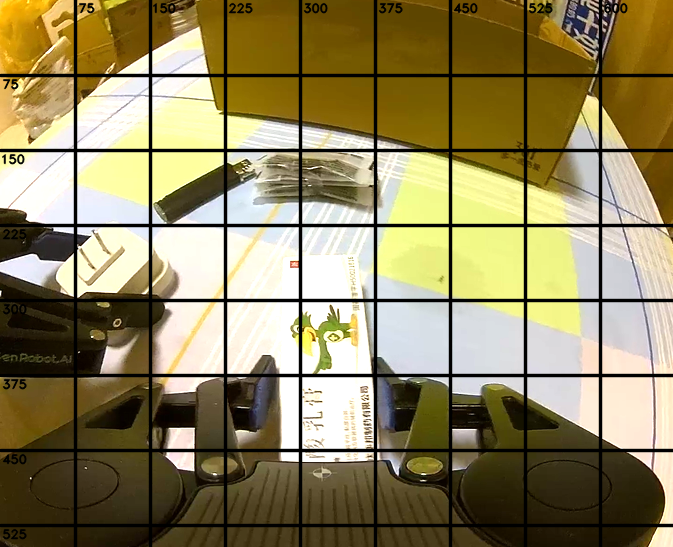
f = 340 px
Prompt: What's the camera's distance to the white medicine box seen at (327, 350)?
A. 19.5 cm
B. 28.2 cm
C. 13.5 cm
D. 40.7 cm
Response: C. 13.5 cm

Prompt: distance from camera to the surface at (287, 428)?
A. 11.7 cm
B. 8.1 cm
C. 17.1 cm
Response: A. 11.7 cm

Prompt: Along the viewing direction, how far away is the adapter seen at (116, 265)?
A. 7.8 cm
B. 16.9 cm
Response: B. 16.9 cm

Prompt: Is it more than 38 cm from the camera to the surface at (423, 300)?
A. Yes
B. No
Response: B. No

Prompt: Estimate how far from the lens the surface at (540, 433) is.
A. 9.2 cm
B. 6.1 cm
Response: B. 6.1 cm

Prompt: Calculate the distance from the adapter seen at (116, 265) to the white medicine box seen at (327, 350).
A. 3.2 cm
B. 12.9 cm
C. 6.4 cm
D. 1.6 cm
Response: B. 12.9 cm

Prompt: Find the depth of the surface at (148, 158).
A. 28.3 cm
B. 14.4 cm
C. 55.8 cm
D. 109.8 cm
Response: A. 28.3 cm

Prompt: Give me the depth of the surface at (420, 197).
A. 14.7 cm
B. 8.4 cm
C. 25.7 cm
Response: C. 25.7 cm

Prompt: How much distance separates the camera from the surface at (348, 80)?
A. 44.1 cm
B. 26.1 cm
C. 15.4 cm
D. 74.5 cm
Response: B. 26.1 cm

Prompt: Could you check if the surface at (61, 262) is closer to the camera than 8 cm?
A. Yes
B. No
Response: B. No

